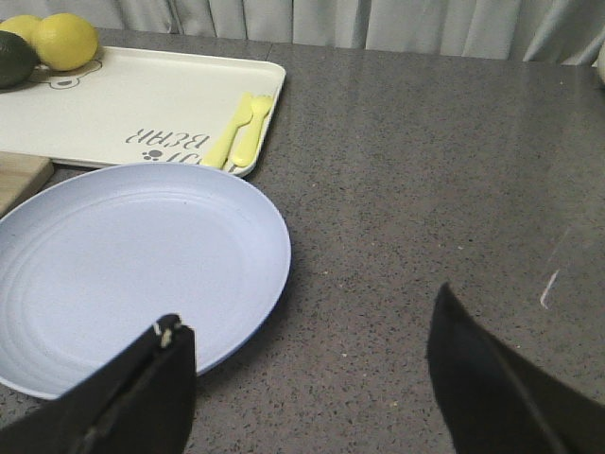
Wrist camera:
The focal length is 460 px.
sideways alignment to the plate located at (120, 246): Left: 6.0in
the plate located at (120, 246) approach depth from the fingertips: 9.9in
the wooden cutting board located at (24, 172) horizontal offset from tool tip: Left: 10.1in
end effector to the wooden cutting board located at (24, 172) axial: 12.5in
